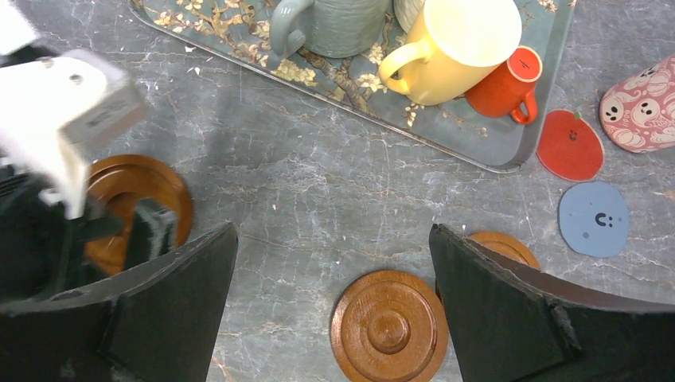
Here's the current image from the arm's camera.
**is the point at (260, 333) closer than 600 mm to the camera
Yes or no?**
yes

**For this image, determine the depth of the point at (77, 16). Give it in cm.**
33.7 cm or so.

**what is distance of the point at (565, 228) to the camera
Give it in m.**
It's roughly 0.362 m from the lens.

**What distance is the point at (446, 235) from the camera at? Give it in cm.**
The point at (446, 235) sits about 12.9 cm away.

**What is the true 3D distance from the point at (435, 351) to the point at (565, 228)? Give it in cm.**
I get 19.4 cm.

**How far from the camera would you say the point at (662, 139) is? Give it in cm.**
34.9 cm or so.

